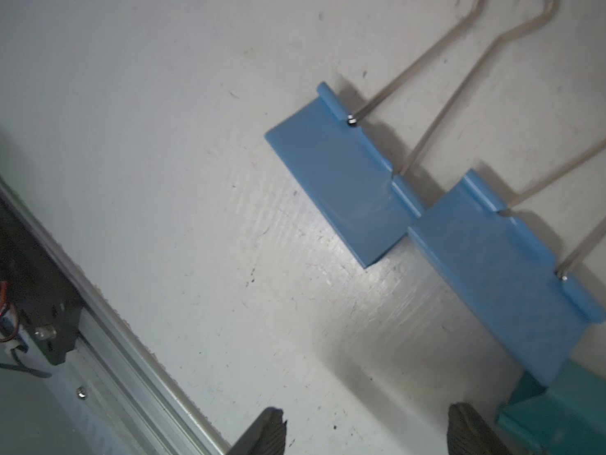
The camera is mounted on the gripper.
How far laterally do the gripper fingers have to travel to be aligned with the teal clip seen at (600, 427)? right: 0.058 meters
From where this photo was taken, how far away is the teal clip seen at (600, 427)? 0.066 meters
